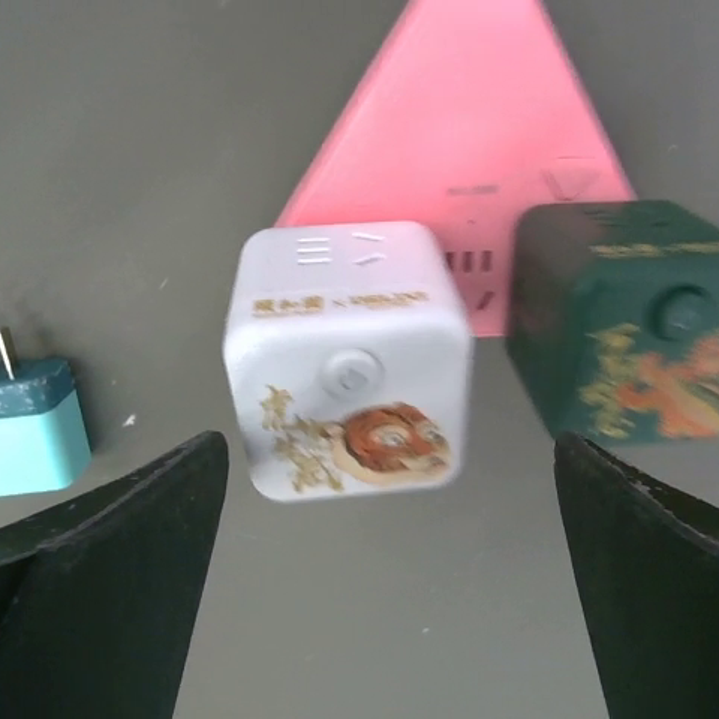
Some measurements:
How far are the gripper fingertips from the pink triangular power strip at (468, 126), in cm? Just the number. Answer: 9.4
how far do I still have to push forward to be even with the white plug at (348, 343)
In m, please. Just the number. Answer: 0.007
